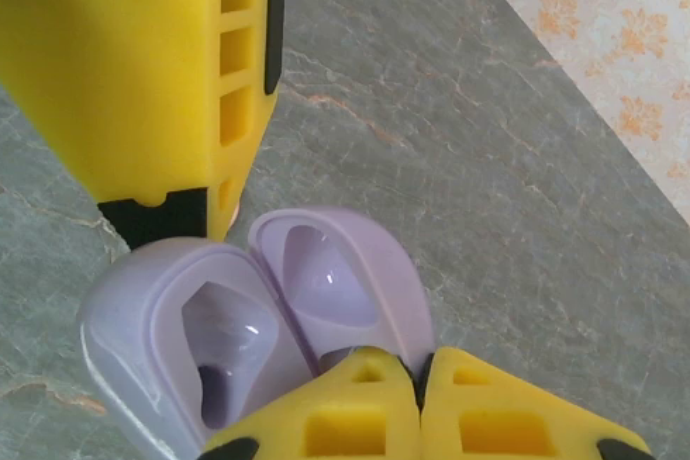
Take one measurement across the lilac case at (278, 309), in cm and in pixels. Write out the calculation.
Actual span ≈ 4.7 cm
Edge pixels: (100, 389), (405, 254)
Apparent span = √((405 - 100)² + (389 - 254)²) = 334 px
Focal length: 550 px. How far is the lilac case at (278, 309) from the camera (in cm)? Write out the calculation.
Depth = focal length · actual span / apparent span = 550 · 4.7 / 334 = 7.7 cm
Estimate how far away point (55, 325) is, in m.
0.312
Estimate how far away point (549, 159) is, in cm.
55.4
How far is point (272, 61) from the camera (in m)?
0.111
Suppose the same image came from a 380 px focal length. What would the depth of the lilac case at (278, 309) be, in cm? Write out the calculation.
Depth = focal length · actual span / apparent span = 380 · 4.7 / 334 = 5.3 cm
